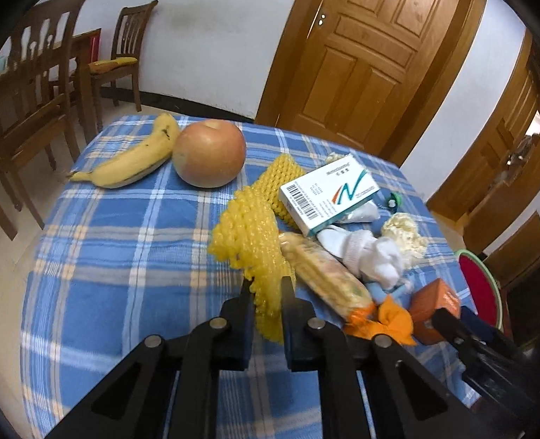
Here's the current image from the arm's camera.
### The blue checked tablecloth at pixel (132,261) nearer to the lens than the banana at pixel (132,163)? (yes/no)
yes

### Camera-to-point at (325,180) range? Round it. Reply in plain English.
About 0.20 meters.

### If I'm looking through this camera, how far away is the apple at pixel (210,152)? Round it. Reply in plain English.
About 0.17 meters from the camera.

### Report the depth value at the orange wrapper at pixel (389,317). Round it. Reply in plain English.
Depth: 0.15 meters.

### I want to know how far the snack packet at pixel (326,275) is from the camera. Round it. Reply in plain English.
0.15 meters from the camera.

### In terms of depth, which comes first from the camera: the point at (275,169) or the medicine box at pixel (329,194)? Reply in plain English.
It looks like the medicine box at pixel (329,194) is nearer.

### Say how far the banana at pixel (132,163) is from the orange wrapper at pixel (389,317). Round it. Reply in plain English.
approx 0.27 meters

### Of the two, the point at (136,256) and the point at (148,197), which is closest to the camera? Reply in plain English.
Going with the point at (136,256).

